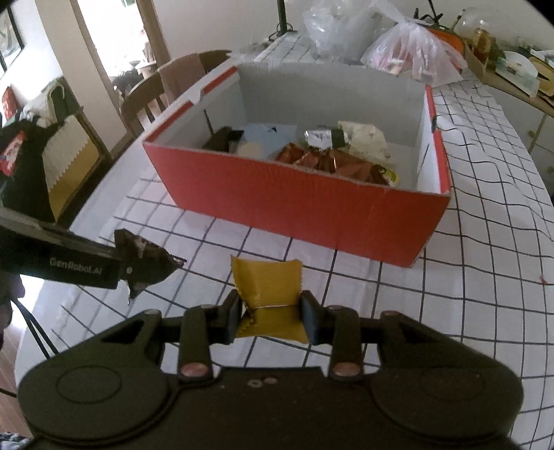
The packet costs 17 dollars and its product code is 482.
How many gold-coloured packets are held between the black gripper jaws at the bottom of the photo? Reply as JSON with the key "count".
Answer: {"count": 1}
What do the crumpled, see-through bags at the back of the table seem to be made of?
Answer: They seem to be made of thin plastic.
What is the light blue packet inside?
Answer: The red box
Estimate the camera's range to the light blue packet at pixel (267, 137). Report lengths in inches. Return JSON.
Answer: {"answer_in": 11.5}
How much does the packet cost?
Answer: The packet costs 17 dollars.
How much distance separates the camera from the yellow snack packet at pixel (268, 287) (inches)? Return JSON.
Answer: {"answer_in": 5.3}
